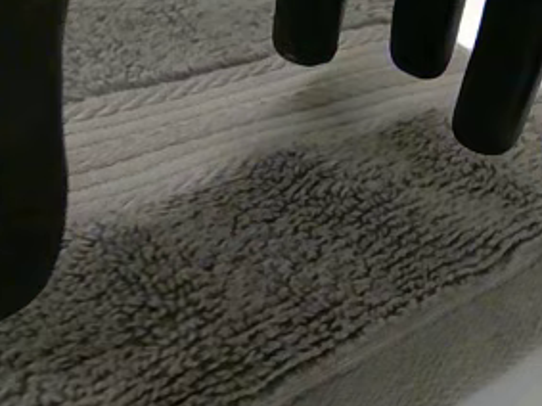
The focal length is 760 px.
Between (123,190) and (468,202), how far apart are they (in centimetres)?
7.5

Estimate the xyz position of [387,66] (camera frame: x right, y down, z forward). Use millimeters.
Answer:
(33, -38, 210)

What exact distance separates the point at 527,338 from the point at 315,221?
4.8cm

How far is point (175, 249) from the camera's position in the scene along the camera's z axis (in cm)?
13.8

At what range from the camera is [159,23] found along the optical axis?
204 millimetres

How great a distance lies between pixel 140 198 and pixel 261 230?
0.024 meters

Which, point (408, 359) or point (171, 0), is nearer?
point (408, 359)

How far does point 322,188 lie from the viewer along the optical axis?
0.528ft

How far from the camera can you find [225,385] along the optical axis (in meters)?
0.116

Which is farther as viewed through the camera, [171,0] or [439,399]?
[171,0]

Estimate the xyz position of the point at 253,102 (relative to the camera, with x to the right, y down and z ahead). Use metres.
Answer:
(-0.004, -0.024, 0.185)

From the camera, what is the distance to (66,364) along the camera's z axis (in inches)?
4.46

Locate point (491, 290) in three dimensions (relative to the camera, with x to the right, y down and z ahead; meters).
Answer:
(0.044, 0.017, 0.149)

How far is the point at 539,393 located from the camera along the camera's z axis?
0.134 metres

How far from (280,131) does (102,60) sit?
4.7 cm

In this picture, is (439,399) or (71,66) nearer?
(439,399)

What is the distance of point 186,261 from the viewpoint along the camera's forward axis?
0.136 metres

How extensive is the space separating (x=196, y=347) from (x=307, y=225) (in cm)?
4.0

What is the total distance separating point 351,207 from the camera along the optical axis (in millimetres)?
158

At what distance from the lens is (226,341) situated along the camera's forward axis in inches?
4.85

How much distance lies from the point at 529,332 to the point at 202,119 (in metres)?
0.085
